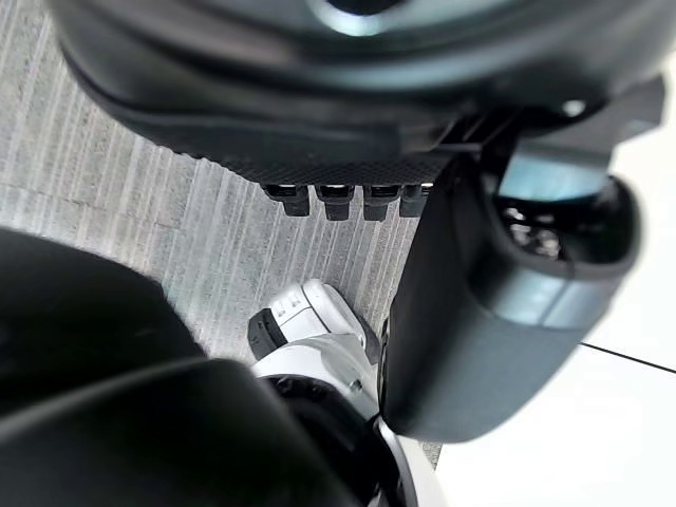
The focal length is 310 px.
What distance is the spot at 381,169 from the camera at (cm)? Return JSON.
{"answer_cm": 7.1}

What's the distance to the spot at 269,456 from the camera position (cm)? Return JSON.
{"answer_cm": 7.2}

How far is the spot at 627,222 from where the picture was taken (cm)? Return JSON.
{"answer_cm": 4.5}

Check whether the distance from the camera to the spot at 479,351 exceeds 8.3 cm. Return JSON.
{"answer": false}

